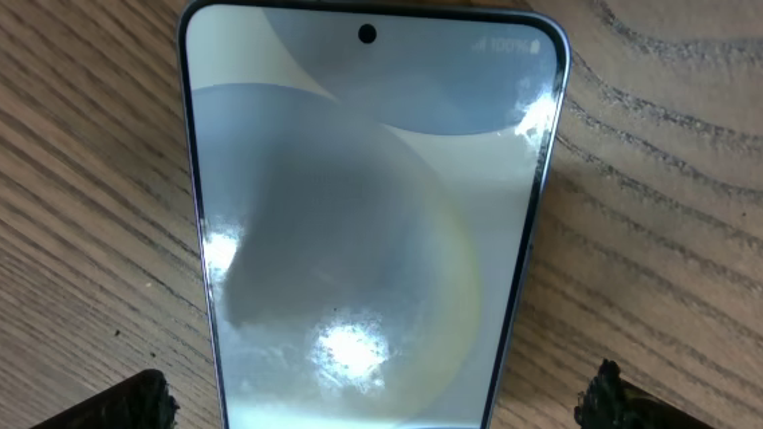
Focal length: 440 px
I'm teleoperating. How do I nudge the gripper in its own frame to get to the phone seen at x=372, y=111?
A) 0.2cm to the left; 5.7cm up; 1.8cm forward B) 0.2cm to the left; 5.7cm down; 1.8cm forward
A
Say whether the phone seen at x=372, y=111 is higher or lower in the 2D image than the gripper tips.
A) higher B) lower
A
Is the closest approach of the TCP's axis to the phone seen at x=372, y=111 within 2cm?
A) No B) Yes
A
